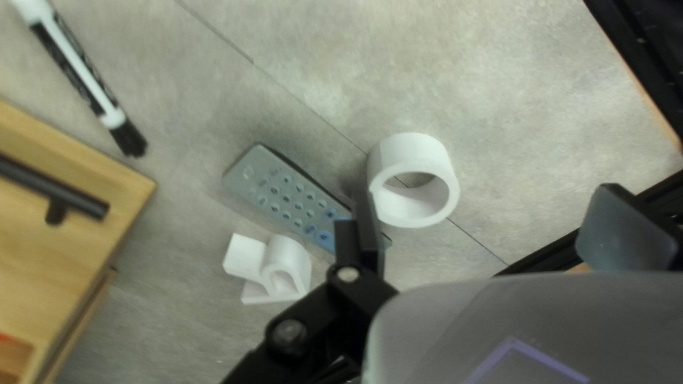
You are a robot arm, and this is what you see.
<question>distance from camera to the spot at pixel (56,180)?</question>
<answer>9.2 in.</answer>
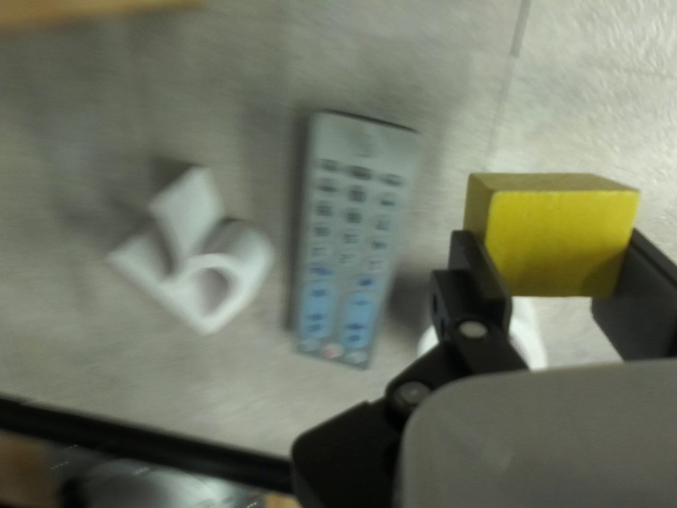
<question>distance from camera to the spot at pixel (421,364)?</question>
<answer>4.6 in.</answer>
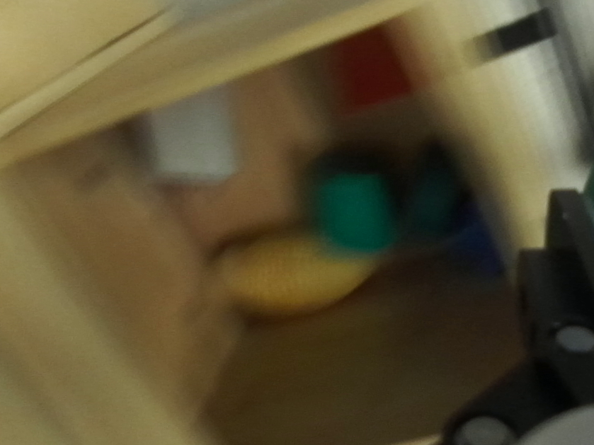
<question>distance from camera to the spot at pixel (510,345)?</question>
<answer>11.4 in.</answer>
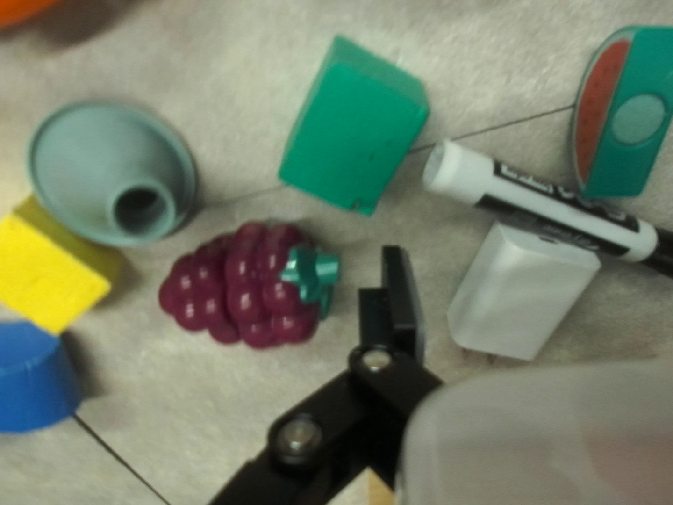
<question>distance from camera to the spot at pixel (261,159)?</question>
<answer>7.4 in.</answer>
